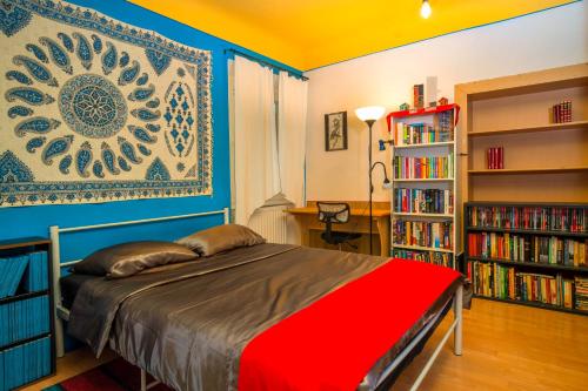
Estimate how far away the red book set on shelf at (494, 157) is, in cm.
315.2
